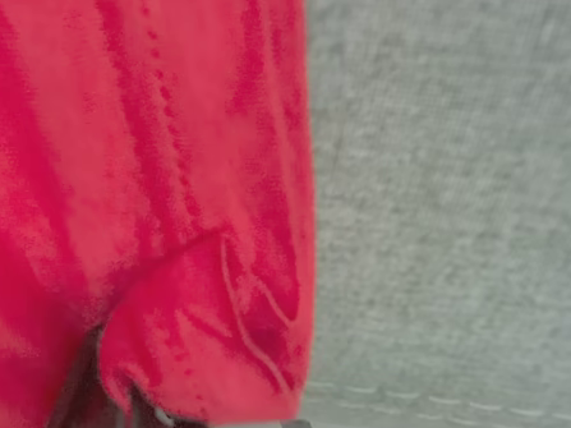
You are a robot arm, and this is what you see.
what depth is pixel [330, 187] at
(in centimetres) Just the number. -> 8.8
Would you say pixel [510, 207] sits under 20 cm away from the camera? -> yes
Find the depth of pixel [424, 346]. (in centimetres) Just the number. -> 10.3
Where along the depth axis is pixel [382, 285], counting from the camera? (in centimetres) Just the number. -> 9.7
